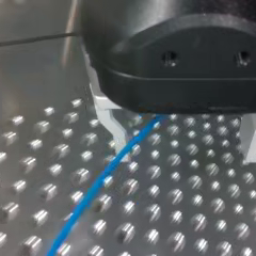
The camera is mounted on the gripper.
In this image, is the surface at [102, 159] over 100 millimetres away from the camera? Yes
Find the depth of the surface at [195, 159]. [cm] 21.6 centimetres
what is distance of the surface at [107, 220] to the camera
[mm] 166 millimetres
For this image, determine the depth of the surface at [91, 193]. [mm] 170 millimetres
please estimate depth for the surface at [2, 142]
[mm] 183 millimetres
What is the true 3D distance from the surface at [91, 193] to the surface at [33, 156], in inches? 1.5 inches
